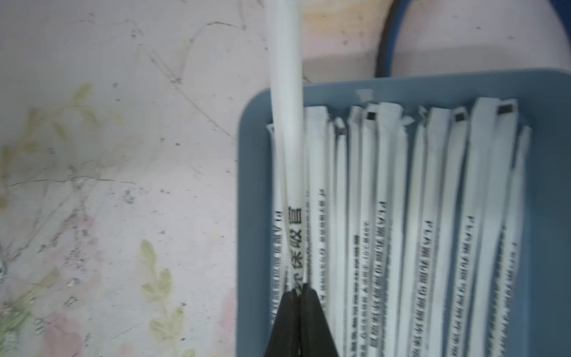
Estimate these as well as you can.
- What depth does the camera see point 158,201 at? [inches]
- 9.3 in
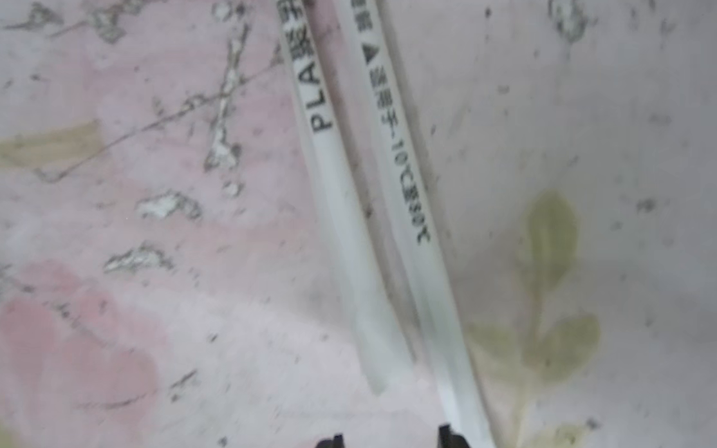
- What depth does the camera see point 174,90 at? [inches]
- 4.4 in
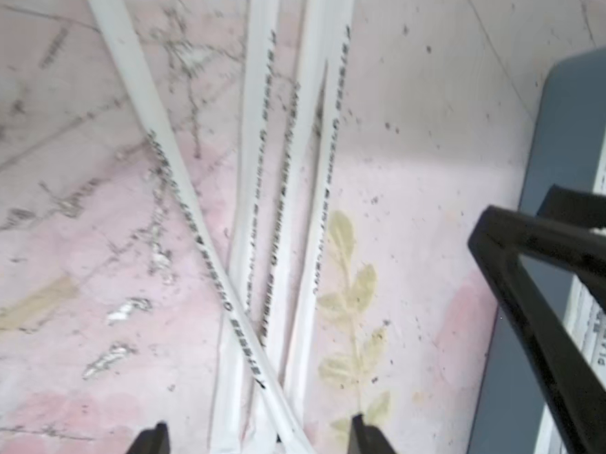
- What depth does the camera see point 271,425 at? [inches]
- 8.9 in
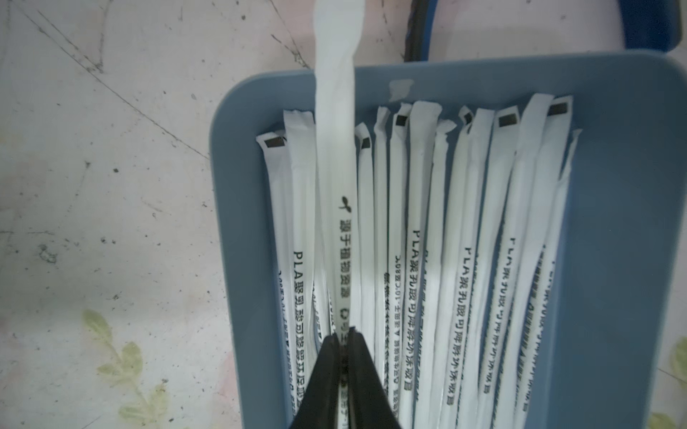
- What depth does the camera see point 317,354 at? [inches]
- 3.2 in
